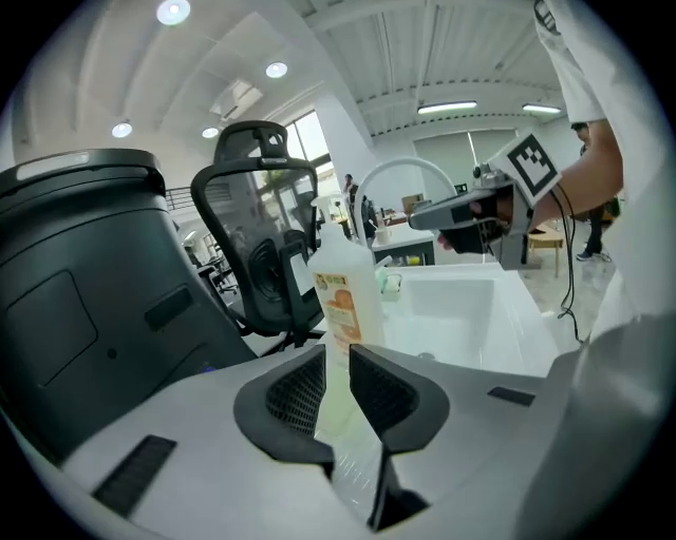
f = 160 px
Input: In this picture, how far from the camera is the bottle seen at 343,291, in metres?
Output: 0.229 metres.
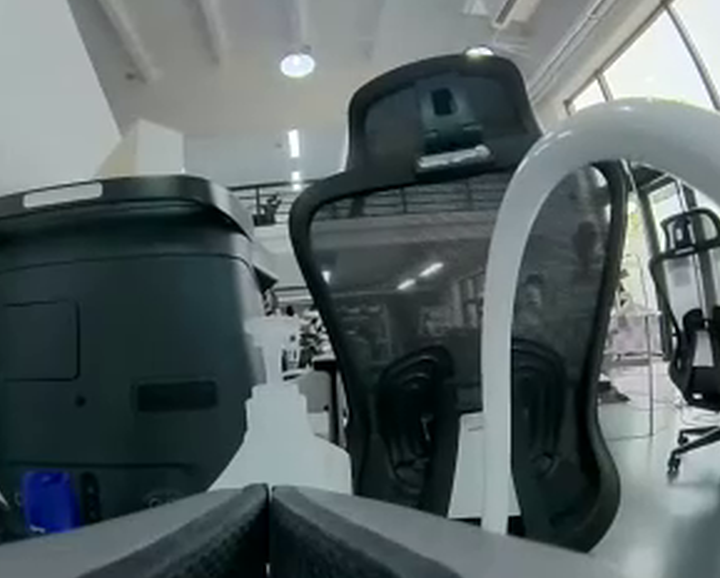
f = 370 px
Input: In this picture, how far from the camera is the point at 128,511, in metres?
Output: 0.427 metres.
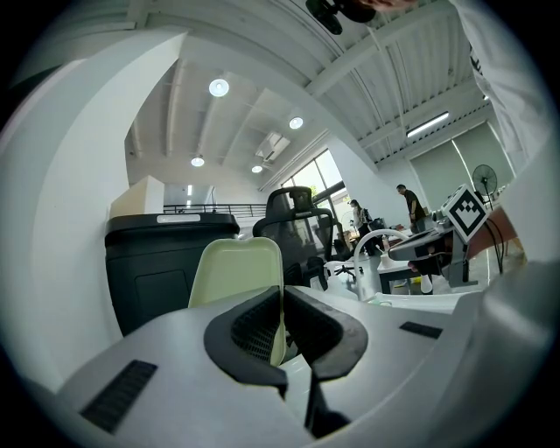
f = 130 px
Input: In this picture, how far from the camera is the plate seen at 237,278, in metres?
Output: 0.129 metres.
